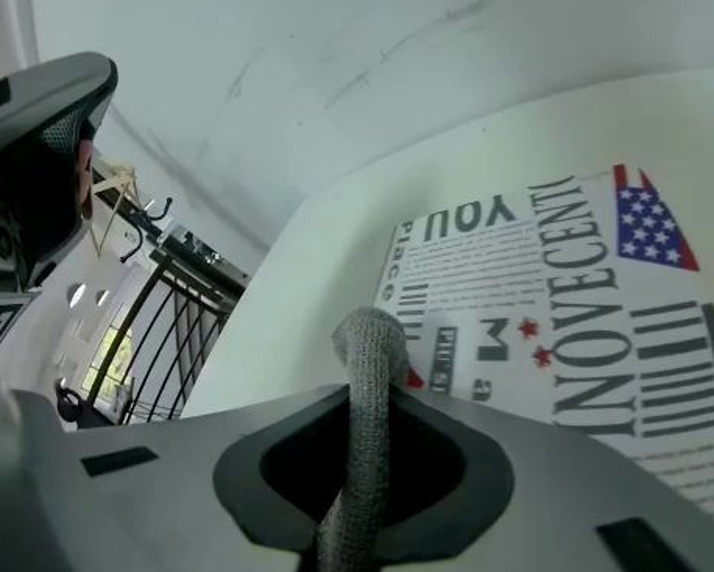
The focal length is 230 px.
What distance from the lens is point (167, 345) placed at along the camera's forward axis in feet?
8.639

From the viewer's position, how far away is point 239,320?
0.394 m

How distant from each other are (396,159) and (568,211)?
0.304 meters

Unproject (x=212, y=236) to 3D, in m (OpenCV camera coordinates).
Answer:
(-0.694, -0.232, 1.028)

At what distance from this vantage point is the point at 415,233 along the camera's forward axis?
0.167 meters

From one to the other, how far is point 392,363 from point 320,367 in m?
0.119

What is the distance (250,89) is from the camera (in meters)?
0.346

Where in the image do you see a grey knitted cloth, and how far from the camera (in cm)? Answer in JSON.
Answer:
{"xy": [368, 416], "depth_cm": 8.7}

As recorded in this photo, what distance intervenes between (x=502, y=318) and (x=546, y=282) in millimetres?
26

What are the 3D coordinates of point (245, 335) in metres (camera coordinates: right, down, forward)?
(-0.171, 0.077, 0.343)

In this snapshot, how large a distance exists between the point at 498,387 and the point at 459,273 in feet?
0.210

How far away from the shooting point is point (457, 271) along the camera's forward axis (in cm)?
12.6

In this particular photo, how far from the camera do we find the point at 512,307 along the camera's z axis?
0.312ft

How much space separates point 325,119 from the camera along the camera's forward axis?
36.0 cm

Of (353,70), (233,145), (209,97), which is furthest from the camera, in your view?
(233,145)

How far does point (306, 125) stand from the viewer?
15.09 inches

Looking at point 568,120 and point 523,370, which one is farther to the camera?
point 568,120

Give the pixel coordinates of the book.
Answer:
(602,301)

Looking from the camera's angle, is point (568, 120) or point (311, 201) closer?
point (568, 120)
